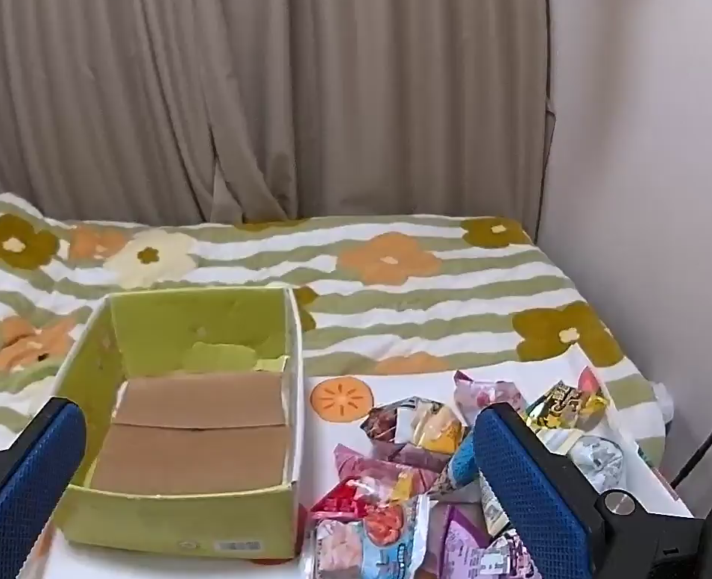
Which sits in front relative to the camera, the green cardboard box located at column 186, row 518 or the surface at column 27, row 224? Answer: The green cardboard box located at column 186, row 518
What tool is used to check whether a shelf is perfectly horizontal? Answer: A spirit level
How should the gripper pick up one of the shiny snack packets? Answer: Gently, by an edge, without crushing it.
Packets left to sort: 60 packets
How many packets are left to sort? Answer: 60 packets
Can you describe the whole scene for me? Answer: An open, empty green box sits beside a pile of colourful snack packets on a white surface. Behind them is a cover with stripes and flowers, and a grey-brown curtain hangs at the back. Two blue gripper fingers reach in from the lower edges of the view.
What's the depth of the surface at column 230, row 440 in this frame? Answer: ~48.9 cm
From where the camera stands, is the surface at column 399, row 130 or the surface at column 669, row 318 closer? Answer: The surface at column 669, row 318
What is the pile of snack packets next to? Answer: The packets are to the right of an open box.
